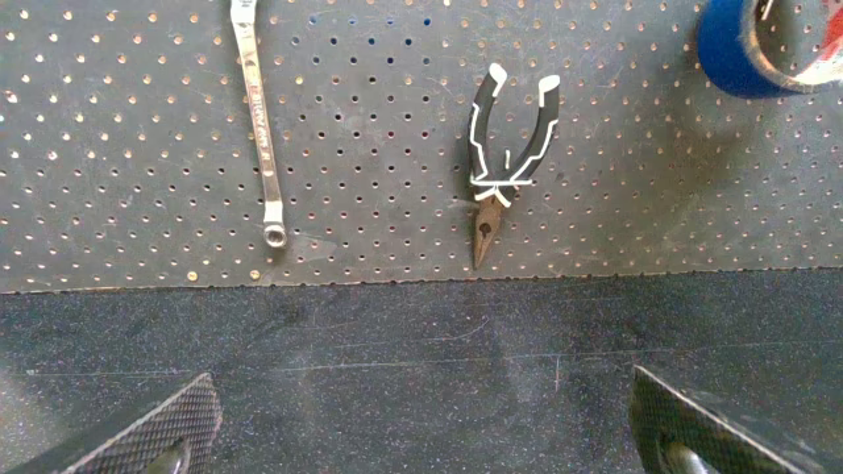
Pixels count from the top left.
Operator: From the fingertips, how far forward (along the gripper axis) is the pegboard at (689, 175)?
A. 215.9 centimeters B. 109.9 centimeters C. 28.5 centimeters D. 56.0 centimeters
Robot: C
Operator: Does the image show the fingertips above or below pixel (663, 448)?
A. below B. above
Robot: B
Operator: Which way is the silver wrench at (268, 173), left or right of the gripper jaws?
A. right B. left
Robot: B
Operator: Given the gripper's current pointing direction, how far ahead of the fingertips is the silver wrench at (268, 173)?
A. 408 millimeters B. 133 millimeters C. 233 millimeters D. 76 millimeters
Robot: C
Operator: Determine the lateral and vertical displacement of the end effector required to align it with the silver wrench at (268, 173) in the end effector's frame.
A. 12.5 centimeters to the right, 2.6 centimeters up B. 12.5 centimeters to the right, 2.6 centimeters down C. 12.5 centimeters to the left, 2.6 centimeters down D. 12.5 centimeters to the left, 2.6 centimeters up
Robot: C
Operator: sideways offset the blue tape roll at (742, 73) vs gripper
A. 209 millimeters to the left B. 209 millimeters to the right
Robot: B
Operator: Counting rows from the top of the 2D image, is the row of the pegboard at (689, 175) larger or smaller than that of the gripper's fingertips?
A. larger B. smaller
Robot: B
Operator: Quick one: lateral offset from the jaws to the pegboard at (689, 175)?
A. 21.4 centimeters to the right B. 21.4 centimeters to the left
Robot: A
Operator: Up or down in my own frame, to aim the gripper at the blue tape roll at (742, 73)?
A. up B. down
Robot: A
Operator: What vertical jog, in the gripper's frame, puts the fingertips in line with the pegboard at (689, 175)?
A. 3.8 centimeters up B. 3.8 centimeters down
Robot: B
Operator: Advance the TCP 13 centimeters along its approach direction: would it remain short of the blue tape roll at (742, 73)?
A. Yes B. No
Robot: A
